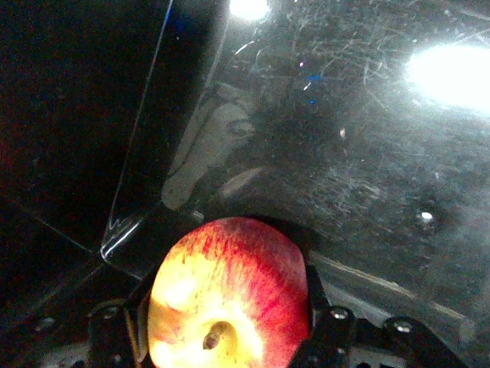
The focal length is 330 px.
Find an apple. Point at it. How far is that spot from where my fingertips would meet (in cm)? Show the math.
Where the fingertips would meet: at (233, 292), depth ≈ 16.4 cm
Apple: at (228, 306), depth ≈ 12.0 cm
Forward = object depth − fingertip depth = 12.0 − 16.4 = -4.4 cm
Right of the fingertips ≈ 0.1 cm
Down from the fingertips ≈ -1.2 cm
Distance = √(forward² + right² + down²) = √((-4.4)² + 0.1² + (-1.2)²) = 4.6 cm
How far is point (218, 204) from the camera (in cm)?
17.6
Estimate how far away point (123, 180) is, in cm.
18.4
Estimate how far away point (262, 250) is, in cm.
13.3
